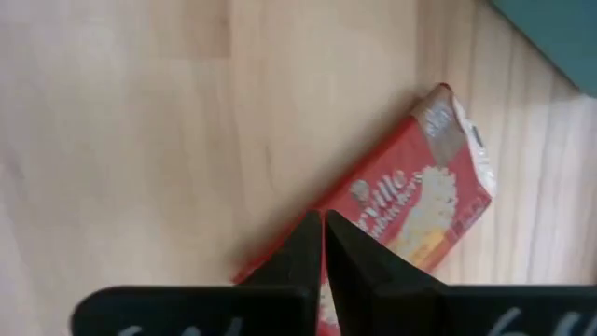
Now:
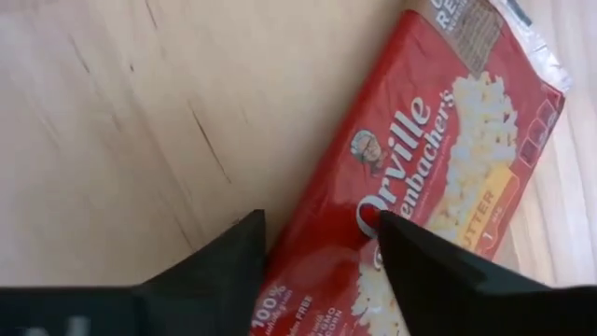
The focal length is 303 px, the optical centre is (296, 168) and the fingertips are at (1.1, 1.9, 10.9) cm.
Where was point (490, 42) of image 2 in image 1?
[454, 150]
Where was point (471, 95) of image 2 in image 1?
[433, 179]
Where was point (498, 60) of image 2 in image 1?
[456, 162]
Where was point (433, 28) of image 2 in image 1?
[422, 132]
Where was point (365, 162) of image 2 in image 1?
[355, 200]
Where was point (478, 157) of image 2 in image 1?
[425, 220]
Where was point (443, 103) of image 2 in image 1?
[415, 178]
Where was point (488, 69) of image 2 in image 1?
[448, 166]
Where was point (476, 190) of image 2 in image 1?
[418, 241]
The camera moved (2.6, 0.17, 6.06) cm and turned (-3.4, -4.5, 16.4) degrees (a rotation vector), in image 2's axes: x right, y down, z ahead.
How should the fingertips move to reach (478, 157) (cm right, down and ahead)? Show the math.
In image 1: (425, 220)
Lens distortion: small
Corrected for the turn = (425, 220) rotated by (3.4, 4.5, -16.4) degrees = (460, 160)
Disparity in x = 460 - 478 = -18 px
Pixels from centre = 460 - 296 = 164 px
Depth = (focal length * move right - pixels from centre * move ahead) / disparity = (303 * 2.6 - 164 * 6.06) / (-18) = (787.8 - 993.84) / (-18) = -206.04 / (-18) = 11.4 cm
Right of the camera = (x - centre x) * depth / focal length = (478 - 296) * 11.4 / 303 = 6.8 cm
Down from the camera = (y - centre y) * depth / focal length = (157 - 168) * 11.4 / 303 = -0.4 cm
Offset = (right, down, depth) - fingertips = (6.8, -0.4, 11.4) - (1.1, 1.9, 10.9) = (5.7, -2.3, 0.5) cm
Would the fingertips close on that exact spot? no
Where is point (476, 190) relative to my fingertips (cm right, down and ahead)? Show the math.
In image 1: (418, 241)
Lens distortion: small
Corrected for the turn = (418, 241) rotated by (3.4, 4.5, -16.4) degrees = (459, 183)
Disparity in x = 459 - 476 = -17 px
Pixels from centre = 459 - 296 = 163 px
Depth = (focal length * move right - pixels from centre * move ahead) / disparity = (303 * 2.6 - 163 * 6.06) / (-17) = (787.8 - 987.78) / (-17) = -199.98 / (-17) = 11.8 cm
Right of the camera = (x - centre x) * depth / focal length = (476 - 296) * 11.8 / 303 = 7.0 cm
Down from the camera = (y - centre y) * depth / focal length = (190 - 168) * 11.8 / 303 = 0.9 cm
Offset = (right, down, depth) - fingertips = (7.0, 0.9, 11.8) - (1.1, 1.9, 10.9) = (5.9, -1.0, 0.9) cm
Would the fingertips close on that exact spot? no
